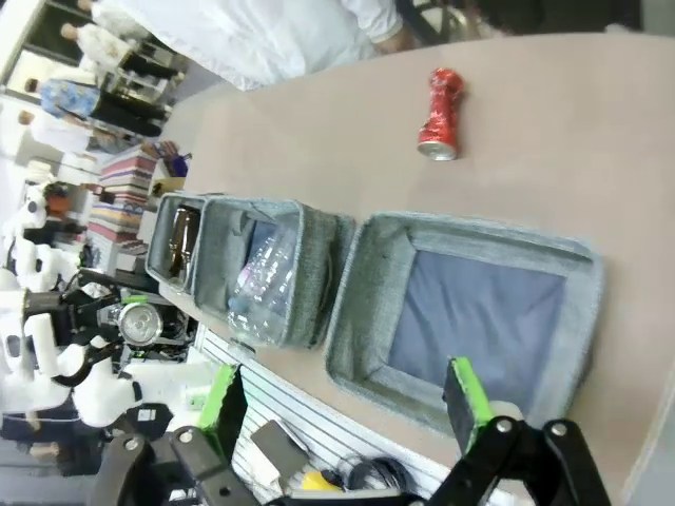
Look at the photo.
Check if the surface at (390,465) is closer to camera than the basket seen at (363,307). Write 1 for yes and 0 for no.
0
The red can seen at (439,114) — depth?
47.1 cm.
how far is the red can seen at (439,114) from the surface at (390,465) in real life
57.5 cm.
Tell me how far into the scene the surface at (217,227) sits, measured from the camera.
73.4 cm.
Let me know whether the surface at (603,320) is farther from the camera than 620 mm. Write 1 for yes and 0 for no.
0
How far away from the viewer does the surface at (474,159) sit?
47.3 cm.
